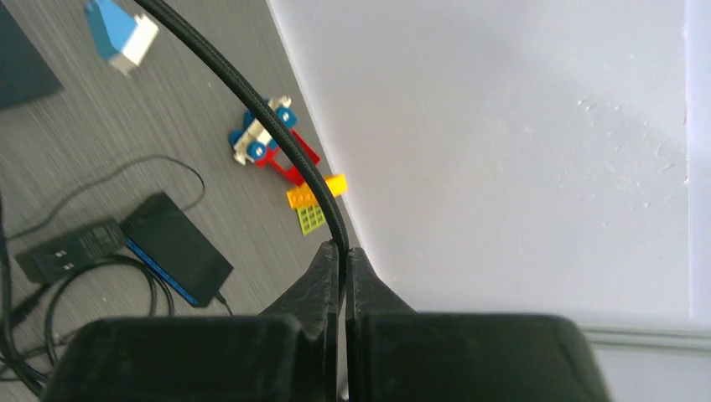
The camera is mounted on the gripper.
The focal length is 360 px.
<question>Do you know how wide the power adapter located at x=72, y=250 is? Answer in m.</question>
<answer>about 0.033 m</answer>
<question>Quick one: depth of the power adapter located at x=72, y=250? Answer in m.</question>
<answer>about 0.321 m</answer>
